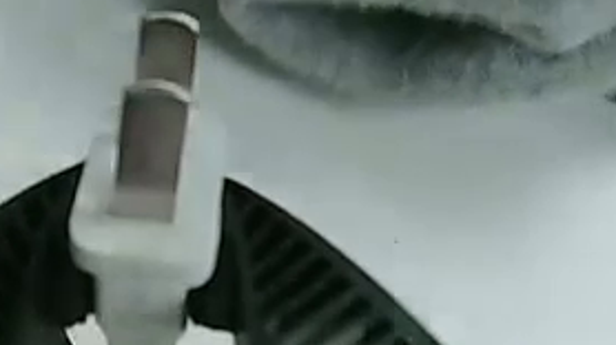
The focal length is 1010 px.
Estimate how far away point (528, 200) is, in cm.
40.9
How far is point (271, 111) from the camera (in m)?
0.39
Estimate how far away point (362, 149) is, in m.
0.40
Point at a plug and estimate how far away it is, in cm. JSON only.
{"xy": [145, 222], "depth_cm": 11.9}
